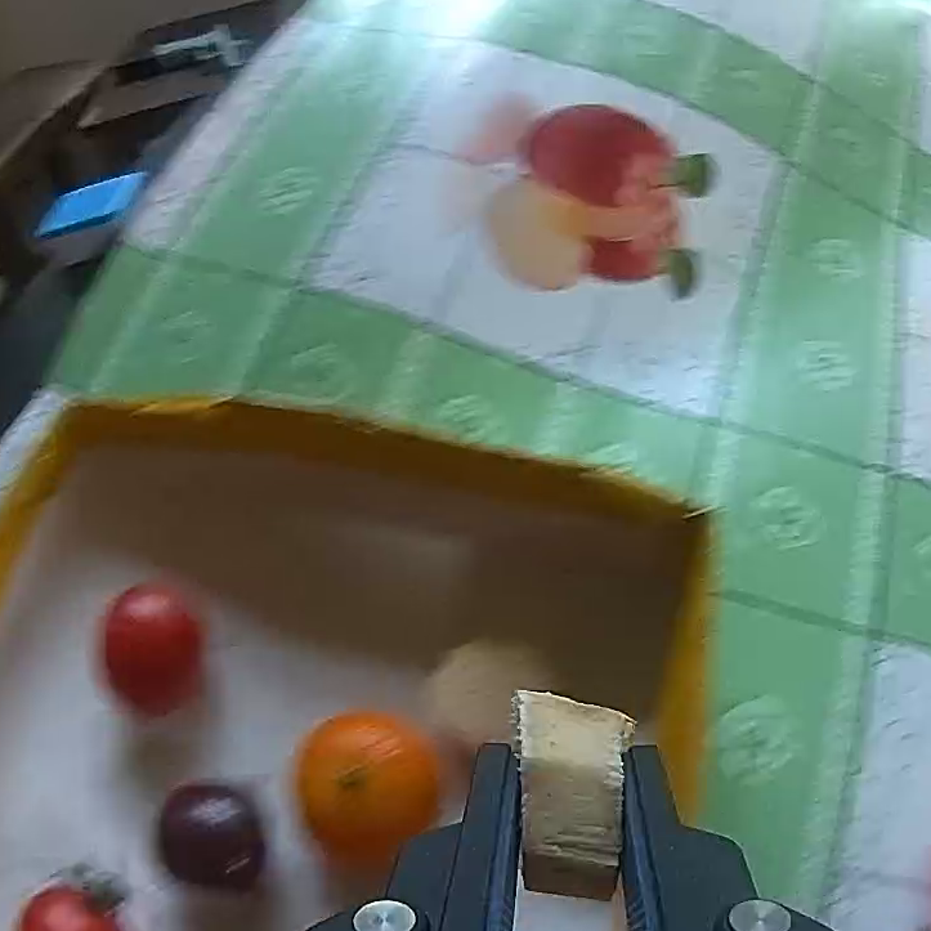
<question>The pale fruit wedge stays put; to reach it, must the yellow-rimmed box at <161, 424> move farther from the camera or closer to it?</question>
<answer>Closer</answer>
<question>Looking at the frame, which way is the dark plum from the red tomato at <151, 647>, up or down?</question>
<answer>Down</answer>
<question>The pale fruit wedge stays put while the dark plum is moved to it. Is that move closer to the camera or farther from the camera?</question>
<answer>Closer</answer>
<question>Camera-relative depth: does the red tomato at <151, 647> move closer or farther to get to the pale fruit wedge?</question>
<answer>Closer</answer>
<question>Is the dark plum positioned on the right or on the left of the pale fruit wedge, as seen in the image?</question>
<answer>Left</answer>
<question>Given that the pale fruit wedge won't move, must the red tomato at <151, 647> go left or right to reach it?</question>
<answer>Right</answer>
